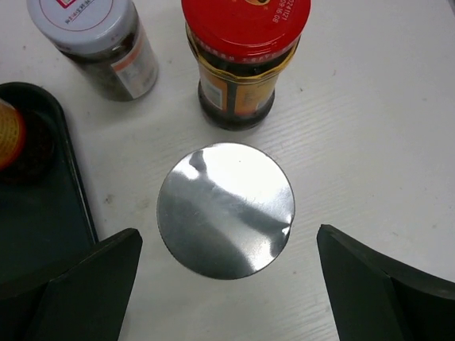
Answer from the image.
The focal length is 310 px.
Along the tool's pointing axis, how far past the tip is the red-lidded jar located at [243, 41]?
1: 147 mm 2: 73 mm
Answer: 2: 73 mm
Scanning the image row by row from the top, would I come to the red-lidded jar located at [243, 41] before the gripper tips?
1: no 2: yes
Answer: 2: yes
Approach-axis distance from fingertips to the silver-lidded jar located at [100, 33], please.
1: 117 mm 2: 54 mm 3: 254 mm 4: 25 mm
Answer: 1: 117 mm
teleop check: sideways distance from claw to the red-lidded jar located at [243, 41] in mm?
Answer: right 8 mm
